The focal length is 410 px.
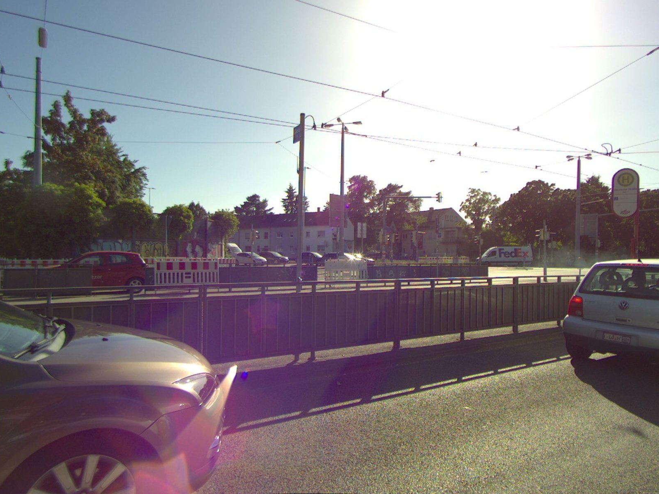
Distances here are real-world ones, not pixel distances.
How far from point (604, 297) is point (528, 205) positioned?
73.0 meters

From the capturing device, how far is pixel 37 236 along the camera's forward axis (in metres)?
19.0

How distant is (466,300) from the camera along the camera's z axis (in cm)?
685

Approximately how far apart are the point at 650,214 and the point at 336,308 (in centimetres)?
8668

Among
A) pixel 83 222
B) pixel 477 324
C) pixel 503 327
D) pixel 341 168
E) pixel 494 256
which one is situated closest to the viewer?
pixel 477 324

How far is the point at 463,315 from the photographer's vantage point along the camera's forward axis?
22.2 ft

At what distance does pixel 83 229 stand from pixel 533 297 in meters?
20.4

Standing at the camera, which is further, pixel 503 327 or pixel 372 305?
pixel 503 327

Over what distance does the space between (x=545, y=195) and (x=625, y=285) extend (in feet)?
271

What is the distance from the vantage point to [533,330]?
7.39 metres

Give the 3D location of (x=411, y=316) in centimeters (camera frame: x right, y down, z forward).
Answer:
(121, 100, 611)

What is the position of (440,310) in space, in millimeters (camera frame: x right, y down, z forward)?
(1774, 980, 6534)

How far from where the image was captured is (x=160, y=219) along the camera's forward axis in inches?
930

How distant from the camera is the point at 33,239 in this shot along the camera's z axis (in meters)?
19.0

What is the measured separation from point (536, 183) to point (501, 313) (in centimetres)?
6969

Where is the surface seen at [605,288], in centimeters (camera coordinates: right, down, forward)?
(370, 53, 558)

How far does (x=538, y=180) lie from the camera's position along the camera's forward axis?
6937 cm

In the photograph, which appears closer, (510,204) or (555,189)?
(510,204)

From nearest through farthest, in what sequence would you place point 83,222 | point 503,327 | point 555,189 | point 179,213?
point 503,327 < point 83,222 < point 179,213 < point 555,189

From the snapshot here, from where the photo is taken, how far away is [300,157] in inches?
199

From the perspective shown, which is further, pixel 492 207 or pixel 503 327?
pixel 492 207

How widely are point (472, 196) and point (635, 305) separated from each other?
247ft

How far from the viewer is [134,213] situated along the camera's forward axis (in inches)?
846
